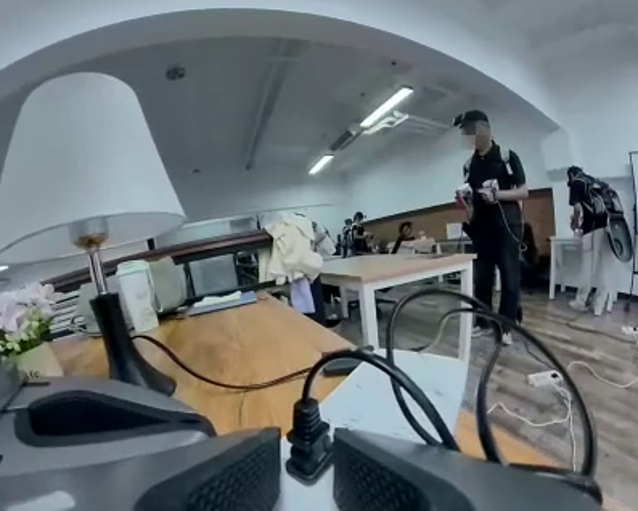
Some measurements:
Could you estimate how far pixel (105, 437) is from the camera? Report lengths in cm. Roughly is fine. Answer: around 6 cm
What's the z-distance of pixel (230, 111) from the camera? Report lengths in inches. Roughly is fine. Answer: around 144 in
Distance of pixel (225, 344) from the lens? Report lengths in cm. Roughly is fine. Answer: around 38 cm
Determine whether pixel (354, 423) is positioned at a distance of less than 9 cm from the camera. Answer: no
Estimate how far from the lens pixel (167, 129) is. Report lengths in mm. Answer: around 3522 mm
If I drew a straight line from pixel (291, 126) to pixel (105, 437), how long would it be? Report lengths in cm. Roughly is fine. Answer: around 516 cm
